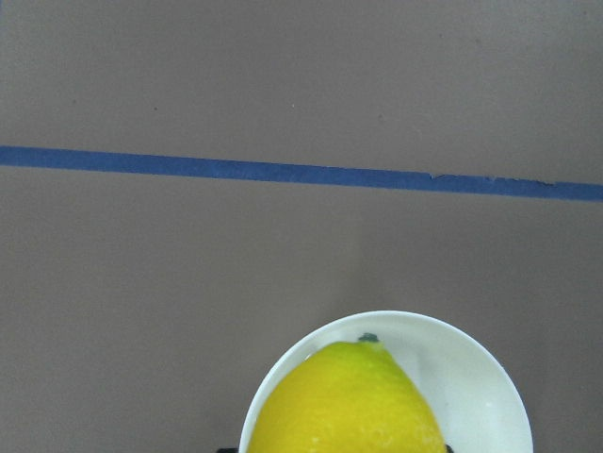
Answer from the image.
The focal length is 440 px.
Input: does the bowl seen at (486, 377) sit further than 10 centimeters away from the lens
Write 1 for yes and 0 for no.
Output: 1
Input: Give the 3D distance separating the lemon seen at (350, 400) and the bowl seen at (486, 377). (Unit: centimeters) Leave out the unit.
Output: 7.4
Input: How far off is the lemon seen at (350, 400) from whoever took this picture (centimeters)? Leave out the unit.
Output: 16.3
